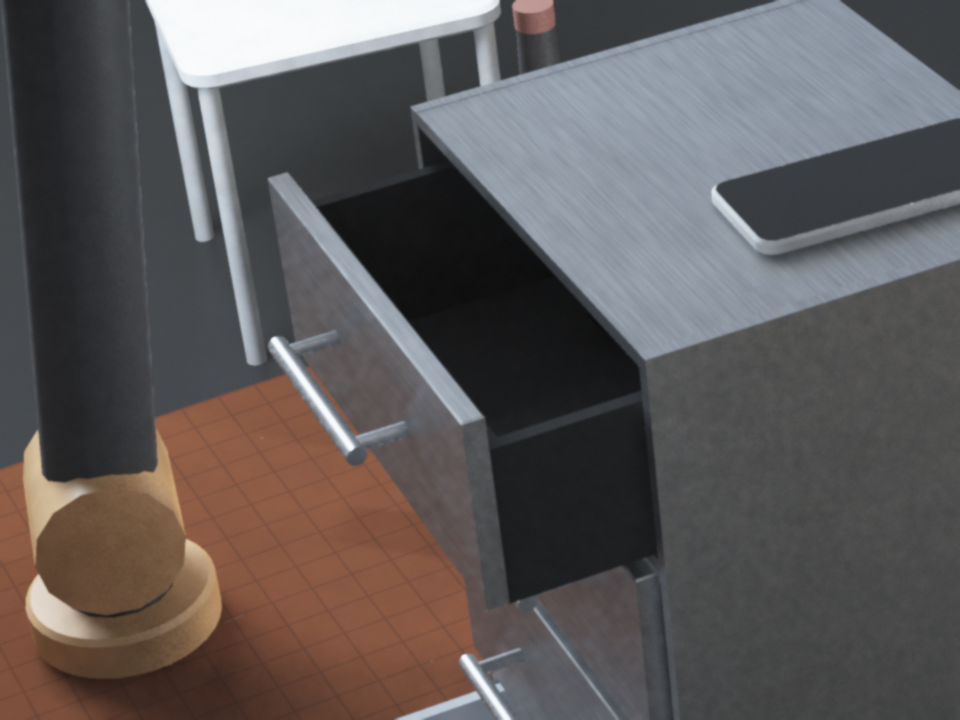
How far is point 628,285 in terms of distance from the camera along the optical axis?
56.34 inches

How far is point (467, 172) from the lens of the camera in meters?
1.553

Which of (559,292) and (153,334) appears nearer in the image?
(559,292)

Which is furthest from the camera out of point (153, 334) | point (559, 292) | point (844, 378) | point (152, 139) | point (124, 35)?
point (152, 139)

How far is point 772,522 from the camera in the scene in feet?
4.751

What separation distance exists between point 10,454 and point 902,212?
2667mm

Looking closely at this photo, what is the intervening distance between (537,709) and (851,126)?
394mm

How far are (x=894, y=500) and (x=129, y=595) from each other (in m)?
0.695

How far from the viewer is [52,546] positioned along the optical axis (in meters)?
1.966

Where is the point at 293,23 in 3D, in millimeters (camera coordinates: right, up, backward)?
(-250, 451, -3942)

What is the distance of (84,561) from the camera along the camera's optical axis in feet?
6.487

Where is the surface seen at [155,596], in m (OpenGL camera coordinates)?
(-0.221, -0.161, -2.004)

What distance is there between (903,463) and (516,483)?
0.674 feet

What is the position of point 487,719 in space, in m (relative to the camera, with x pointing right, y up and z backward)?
(0.005, -0.222, -1.814)

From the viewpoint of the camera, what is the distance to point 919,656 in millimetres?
1530

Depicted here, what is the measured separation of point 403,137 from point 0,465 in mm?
983

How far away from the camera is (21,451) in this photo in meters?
3.976

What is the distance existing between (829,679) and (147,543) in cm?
61.9

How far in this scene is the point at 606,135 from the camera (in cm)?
156.4

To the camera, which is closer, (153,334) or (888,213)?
(888,213)

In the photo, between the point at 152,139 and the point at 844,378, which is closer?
the point at 844,378

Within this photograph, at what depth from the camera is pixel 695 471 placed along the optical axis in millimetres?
1414

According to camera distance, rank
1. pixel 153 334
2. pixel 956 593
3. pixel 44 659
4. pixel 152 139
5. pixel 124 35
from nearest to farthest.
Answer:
pixel 956 593 → pixel 124 35 → pixel 44 659 → pixel 153 334 → pixel 152 139
